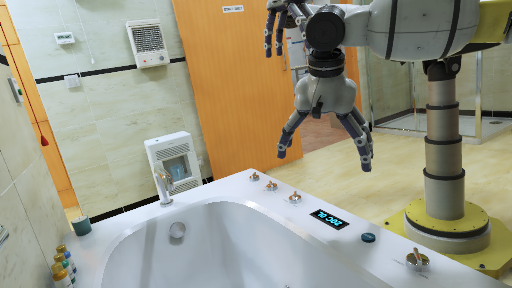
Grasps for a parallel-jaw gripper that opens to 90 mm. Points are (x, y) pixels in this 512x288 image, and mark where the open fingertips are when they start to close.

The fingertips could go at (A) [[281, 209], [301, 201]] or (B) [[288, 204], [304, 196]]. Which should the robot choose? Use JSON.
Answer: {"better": "B", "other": "slips"}

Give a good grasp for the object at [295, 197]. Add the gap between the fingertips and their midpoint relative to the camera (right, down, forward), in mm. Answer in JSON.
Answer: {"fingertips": [[286, 201], [304, 198]], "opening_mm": 61, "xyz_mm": [136, 191, 995]}

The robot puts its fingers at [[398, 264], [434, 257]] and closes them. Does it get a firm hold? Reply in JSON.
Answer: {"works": true}

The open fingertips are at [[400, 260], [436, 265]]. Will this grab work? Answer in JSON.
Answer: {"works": true}

